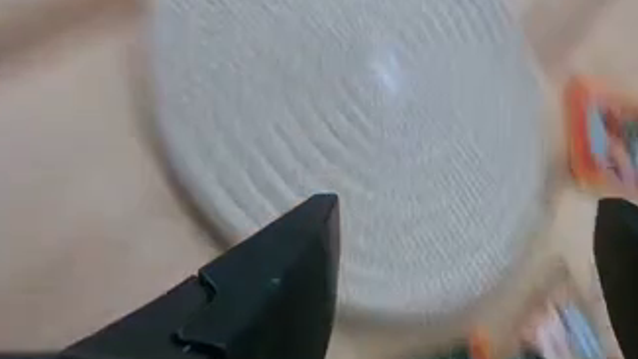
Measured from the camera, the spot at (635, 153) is 37.0 centimetres away.
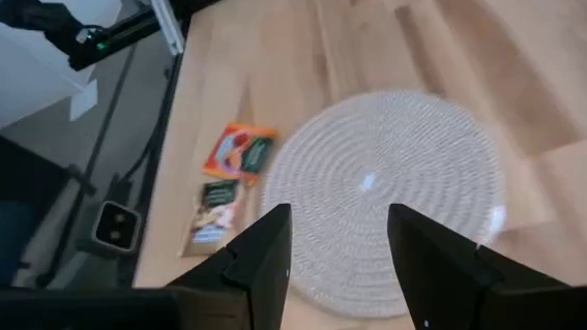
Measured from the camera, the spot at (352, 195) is 27.1 centimetres away.
